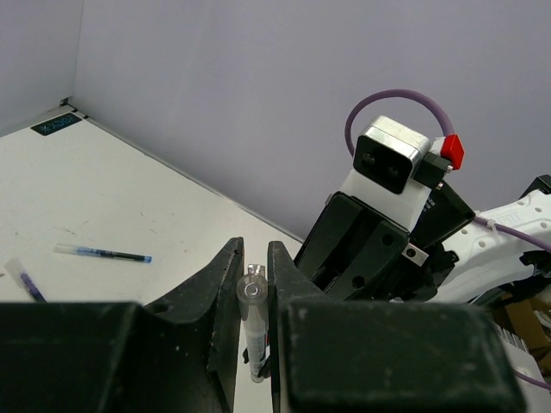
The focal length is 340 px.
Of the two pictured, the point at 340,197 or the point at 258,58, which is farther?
the point at 258,58

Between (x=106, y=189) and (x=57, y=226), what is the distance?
0.406 ft

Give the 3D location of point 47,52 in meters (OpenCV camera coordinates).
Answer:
(-0.439, -0.312, 0.663)

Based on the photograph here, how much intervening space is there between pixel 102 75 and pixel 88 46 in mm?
61

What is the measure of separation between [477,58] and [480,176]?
0.741 ft

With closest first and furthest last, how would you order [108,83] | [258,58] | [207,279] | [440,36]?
1. [207,279]
2. [440,36]
3. [258,58]
4. [108,83]

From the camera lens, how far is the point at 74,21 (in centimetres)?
68.4

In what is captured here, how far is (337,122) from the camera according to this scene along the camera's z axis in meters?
0.680

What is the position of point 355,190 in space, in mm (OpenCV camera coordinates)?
(63, -14, 247)

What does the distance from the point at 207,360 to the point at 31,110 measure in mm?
834

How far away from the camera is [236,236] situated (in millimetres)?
706

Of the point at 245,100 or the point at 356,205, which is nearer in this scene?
the point at 356,205

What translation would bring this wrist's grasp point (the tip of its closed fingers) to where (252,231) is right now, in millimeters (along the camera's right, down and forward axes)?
(-30, 32, 589)

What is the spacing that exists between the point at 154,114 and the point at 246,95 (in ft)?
0.753

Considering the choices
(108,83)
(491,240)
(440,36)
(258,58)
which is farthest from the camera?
(108,83)

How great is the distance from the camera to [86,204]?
0.593 m

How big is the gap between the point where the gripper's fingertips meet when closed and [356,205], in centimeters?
10.6

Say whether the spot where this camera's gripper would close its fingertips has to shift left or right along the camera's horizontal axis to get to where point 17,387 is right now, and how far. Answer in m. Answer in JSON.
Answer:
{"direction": "left", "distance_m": 0.017}

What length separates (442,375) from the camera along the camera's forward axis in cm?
3.0

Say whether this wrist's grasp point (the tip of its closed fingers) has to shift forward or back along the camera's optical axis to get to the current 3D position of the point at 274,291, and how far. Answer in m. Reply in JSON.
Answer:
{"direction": "back", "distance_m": 0.060}

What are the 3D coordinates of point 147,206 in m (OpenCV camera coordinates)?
(-0.235, -0.005, 0.653)

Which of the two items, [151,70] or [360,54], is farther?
[151,70]

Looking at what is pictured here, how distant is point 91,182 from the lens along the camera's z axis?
63.3 cm

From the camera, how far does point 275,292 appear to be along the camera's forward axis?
0.089 metres

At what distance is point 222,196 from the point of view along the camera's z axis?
0.779 m

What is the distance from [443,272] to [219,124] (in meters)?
0.549

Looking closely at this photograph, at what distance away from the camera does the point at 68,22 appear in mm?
671
